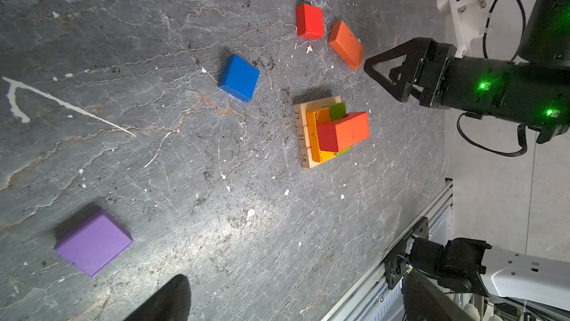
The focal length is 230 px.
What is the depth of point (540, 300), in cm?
34.3
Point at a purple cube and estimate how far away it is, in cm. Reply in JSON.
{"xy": [99, 239], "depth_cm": 16.0}
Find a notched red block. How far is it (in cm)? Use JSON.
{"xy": [338, 134], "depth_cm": 24.9}
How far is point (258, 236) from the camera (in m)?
0.261
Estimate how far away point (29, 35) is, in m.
0.141
